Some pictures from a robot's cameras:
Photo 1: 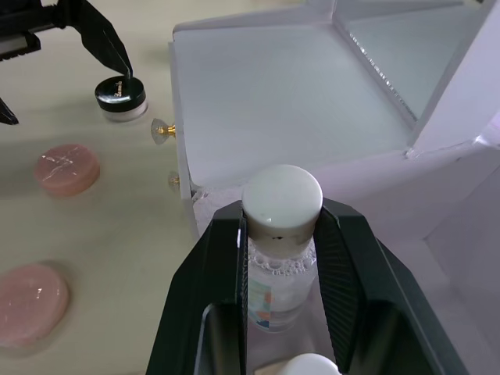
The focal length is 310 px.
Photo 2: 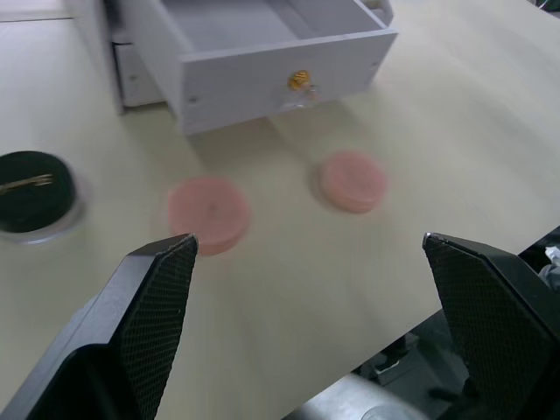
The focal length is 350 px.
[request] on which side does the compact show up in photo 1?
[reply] Left
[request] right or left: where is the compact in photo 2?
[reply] Left
